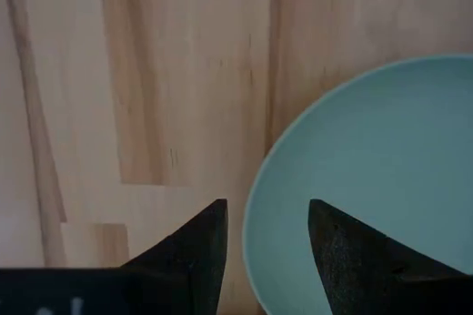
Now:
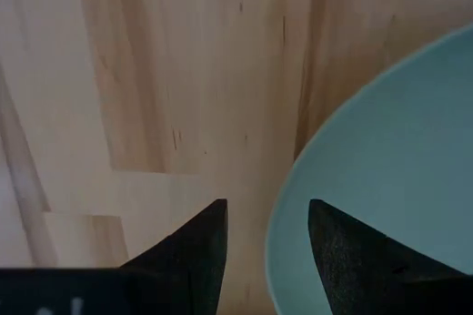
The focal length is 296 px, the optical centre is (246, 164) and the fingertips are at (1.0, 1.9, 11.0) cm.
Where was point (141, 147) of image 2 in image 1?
[145, 165]
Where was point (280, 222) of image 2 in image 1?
[255, 221]
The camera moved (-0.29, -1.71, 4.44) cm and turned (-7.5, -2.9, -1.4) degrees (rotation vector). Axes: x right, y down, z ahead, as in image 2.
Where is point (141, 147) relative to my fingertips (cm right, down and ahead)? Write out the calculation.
Match in image 1: (145, 165)
Lens distortion: small
Without the rotation = (145, 165) rotated by (7.5, 2.9, 1.4) degrees = (161, 124)
Disparity in y = 124 - 147 = -23 px
Pixels from centre = 124 - 164 = -40 px
Depth = (focal length * move down - pixels from centre * move ahead) / disparity = (296 * (-1.71) - (-40) * 4.44) / (-23) = (-506.16 - (-177.6)) / (-23) = -328.56 / (-23) = 14.3 cm
Right of the camera = (x - centre x) * depth / focal length = (141 - 246) * 14.3 / 296 = -5.1 cm
Down from the camera = (y - centre y) * depth / focal length = (147 - 164) * 14.3 / 296 = -0.8 cm
Offset = (right, down, depth) - fingertips = (-5.1, -0.8, 14.3) - (1.0, 1.9, 11.0) = (-6.1, -2.7, 3.3) cm
Between the fingers? no
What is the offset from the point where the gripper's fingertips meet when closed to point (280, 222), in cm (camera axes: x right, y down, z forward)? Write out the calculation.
Match in image 1: (255, 221)
Lens distortion: small
Without the rotation = (255, 221) rotated by (7.5, 2.9, 1.4) degrees = (269, 182)
Disparity in y = 182 - 222 = -40 px
Pixels from centre = 182 - 164 = 18 px
Depth = (focal length * move down - pixels from centre * move ahead) / disparity = (296 * (-1.71) - 18 * 4.44) / (-40) = (-506.16 - 79.92) / (-40) = -586.08 / (-40) = 14.7 cm
Right of the camera = (x - centre x) * depth / focal length = (280 - 246) * 14.7 / 296 = 1.7 cm
Down from the camera = (y - centre y) * depth / focal length = (222 - 164) * 14.7 / 296 = 2.9 cm
Offset = (right, down, depth) - fingertips = (1.7, 2.9, 14.7) - (1.0, 1.9, 11.0) = (0.7, 1.0, 3.7) cm
Between the fingers? no
